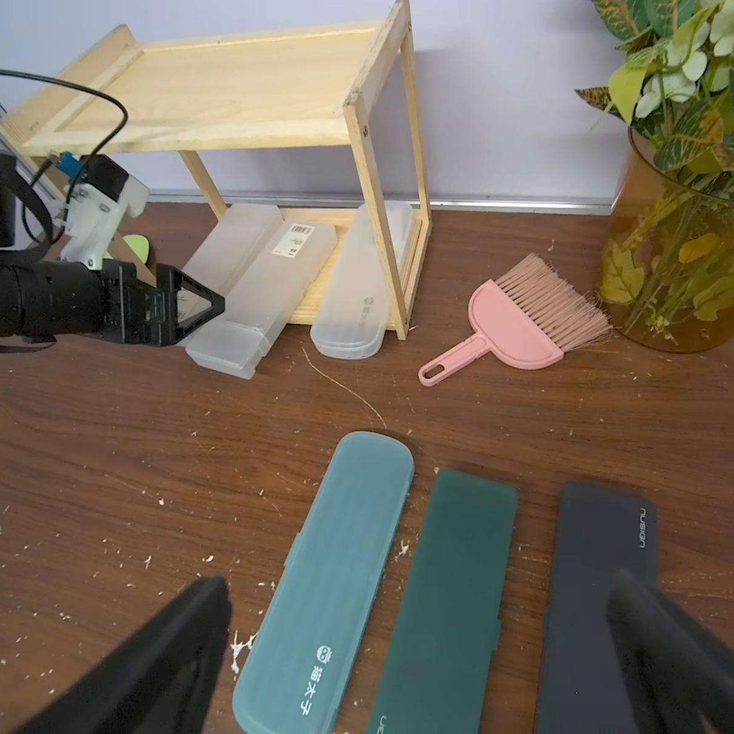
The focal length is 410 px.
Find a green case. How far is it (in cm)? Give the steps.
Pixel: (430, 692)
Edge pixels: (402, 600), (499, 626)
Apparent span = √((499 − 402)² + (626 − 600)²) = 100 px
Real span ≈ 7.1 cm
Depth = focal length × real span ÷ apparent span = 410 × 7.1 ÷ 100 = 29.1 cm
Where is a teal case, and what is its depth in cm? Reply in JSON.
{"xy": [288, 694], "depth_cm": 29.0}
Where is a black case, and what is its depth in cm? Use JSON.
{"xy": [606, 523], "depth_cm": 31.5}
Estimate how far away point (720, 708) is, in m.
0.059
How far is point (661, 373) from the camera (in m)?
0.404
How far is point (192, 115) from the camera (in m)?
0.334
